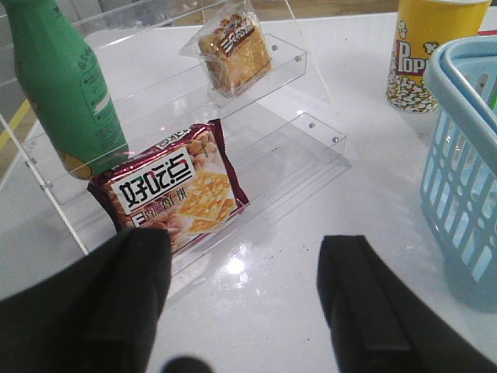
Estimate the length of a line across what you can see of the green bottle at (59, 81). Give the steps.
Actual size ≈ 6.4 cm
Opposite edges: (27, 98), (98, 62)
Size in the image = sqrt((98 - 27)^2 + (98 - 62)^2) = 80 px
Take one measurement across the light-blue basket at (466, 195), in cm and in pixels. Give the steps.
Actual size ≈ 24.5 cm
Opposite edges: (458, 40), (458, 287)
Size in the image = 287 - 40 = 247 px
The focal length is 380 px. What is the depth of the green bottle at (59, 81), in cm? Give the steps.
Distance = focal length * actual size / size in the image = 380 * 6.4 / 80 = 30.4 cm
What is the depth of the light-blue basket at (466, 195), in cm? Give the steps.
Distance = focal length * actual size / size in the image = 380 * 24.5 / 247 = 37.7 cm
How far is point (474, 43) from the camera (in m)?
0.369
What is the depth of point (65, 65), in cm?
30.7
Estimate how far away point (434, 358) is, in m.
0.067
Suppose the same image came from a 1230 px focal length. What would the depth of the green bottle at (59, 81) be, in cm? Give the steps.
Distance = focal length * actual size / size in the image = 1230 * 6.4 / 80 = 98.4 cm
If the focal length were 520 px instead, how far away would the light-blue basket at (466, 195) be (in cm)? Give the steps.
Distance = focal length * actual size / size in the image = 520 * 24.5 / 247 = 51.6 cm
